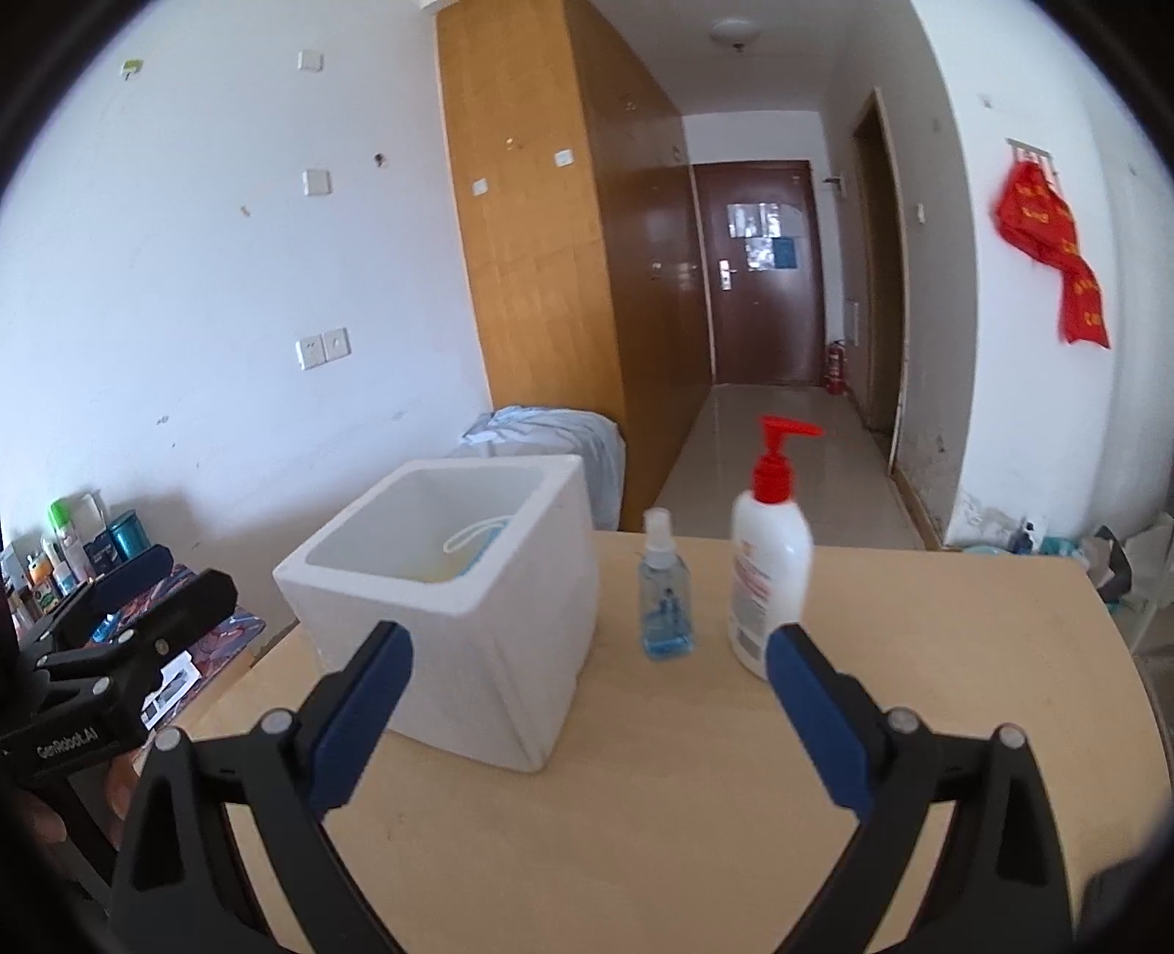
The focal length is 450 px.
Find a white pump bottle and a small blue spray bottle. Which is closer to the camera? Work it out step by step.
White pump bottle: pixel (767, 569), depth ~ 26.9 cm
Small blue spray bottle: pixel (664, 599), depth ~ 32.7 cm
Compare the depths: 26.9 < 32.7
Closer: white pump bottle
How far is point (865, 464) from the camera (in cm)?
216.8
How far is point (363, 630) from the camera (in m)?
0.23
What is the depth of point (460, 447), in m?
1.64
